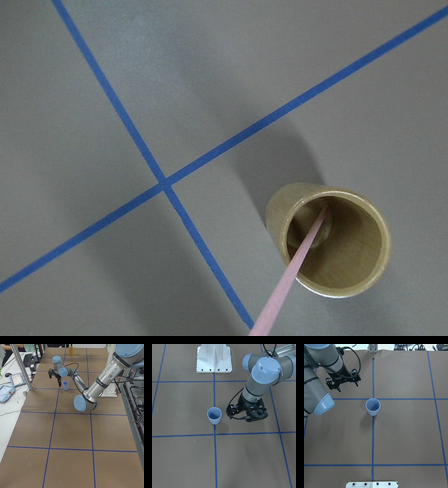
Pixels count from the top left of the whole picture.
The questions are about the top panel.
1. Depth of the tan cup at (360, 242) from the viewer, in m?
The tan cup at (360, 242) sits about 0.277 m away.
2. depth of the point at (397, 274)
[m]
Estimated at 0.359 m.
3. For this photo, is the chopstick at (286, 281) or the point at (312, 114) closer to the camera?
The nearer one is the chopstick at (286, 281).
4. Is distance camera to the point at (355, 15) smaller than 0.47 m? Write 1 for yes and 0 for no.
1
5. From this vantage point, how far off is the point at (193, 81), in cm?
Around 37.1 cm.
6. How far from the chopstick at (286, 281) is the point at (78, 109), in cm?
I'd say 30.3 cm.
